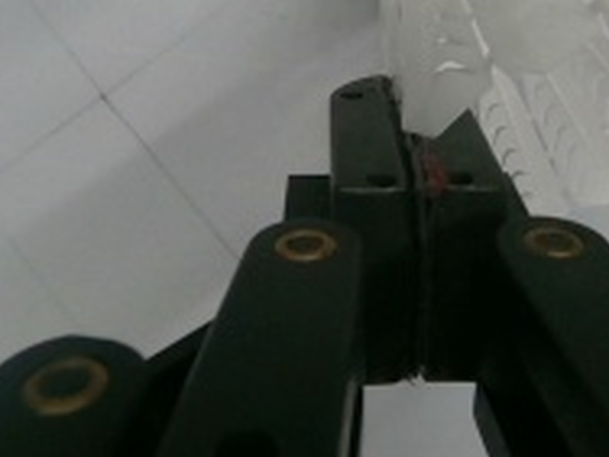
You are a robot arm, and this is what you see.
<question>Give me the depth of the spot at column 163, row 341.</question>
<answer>It's 13.5 centimetres away.</answer>
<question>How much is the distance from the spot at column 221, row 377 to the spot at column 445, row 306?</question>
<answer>Estimated: 3.7 centimetres.</answer>
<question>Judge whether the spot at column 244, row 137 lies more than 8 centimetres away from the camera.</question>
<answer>Yes</answer>
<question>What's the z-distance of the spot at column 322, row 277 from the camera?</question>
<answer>7.6 centimetres.</answer>
